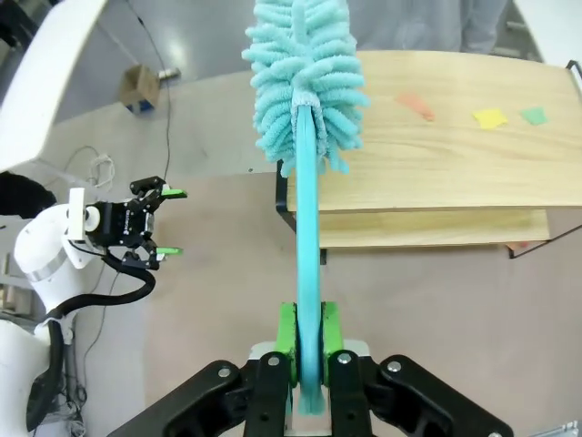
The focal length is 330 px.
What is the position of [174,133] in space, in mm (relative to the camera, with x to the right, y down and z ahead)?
(-725, -580, 1915)

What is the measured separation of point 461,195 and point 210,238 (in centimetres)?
53.9

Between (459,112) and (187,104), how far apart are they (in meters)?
1.971

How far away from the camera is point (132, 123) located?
2011 mm

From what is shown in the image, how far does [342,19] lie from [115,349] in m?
1.993

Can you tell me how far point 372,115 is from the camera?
1.062ft

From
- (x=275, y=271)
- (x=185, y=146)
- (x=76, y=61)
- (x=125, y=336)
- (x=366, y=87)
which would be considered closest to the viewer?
(x=366, y=87)

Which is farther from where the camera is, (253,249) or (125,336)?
(125,336)

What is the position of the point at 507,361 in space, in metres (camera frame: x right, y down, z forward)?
(0.436, 0.271, 0.514)

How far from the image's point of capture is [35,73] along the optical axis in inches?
44.43

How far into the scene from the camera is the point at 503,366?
0.514m

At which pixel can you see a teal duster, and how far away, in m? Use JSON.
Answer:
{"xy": [305, 82], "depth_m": 0.139}

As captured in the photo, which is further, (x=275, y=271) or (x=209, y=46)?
(x=209, y=46)

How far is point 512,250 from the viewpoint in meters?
0.565

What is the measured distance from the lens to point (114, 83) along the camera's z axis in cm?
206.6

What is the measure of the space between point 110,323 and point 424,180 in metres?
1.924

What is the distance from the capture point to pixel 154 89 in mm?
1989

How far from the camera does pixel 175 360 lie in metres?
0.648
